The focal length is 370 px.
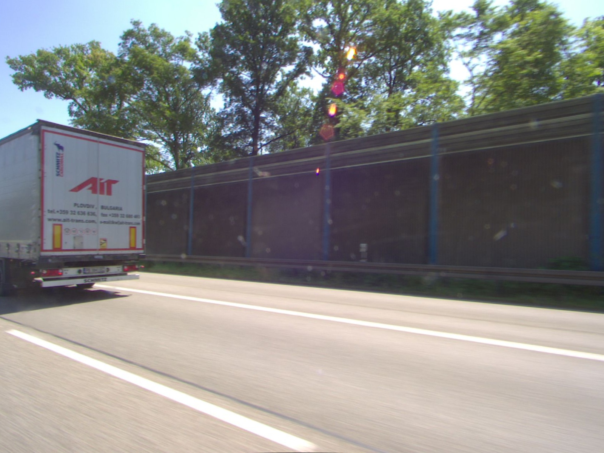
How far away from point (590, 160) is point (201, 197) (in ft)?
49.7

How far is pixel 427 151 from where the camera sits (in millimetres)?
12033

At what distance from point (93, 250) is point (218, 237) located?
8.80 meters

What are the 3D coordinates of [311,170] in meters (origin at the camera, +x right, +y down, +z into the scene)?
(0.36, -2.14, 14.66)

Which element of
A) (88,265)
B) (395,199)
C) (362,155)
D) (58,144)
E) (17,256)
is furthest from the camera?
(362,155)

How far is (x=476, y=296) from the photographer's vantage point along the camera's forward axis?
31.0 ft

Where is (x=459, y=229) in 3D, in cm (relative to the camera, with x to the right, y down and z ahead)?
(478, 9, 1131)

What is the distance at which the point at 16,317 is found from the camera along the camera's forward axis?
7.12 meters

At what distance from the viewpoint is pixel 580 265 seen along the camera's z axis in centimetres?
938

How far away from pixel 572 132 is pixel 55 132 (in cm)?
1267

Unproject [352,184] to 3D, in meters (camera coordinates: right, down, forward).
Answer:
(1.83, -1.45, 13.48)

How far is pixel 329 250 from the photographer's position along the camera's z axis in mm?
13929

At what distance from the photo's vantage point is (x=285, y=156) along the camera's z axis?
15422mm

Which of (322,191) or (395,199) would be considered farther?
(322,191)

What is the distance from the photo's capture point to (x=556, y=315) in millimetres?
7383

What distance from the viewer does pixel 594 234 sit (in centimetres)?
946

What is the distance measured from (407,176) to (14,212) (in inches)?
438

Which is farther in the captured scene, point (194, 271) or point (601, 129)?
point (194, 271)

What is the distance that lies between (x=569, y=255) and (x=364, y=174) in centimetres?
640

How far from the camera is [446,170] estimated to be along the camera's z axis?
38.2ft

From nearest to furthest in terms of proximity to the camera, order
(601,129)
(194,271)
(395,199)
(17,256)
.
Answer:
(17,256) < (601,129) < (395,199) < (194,271)

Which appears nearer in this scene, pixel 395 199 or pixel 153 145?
pixel 153 145

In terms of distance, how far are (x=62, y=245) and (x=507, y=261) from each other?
447 inches
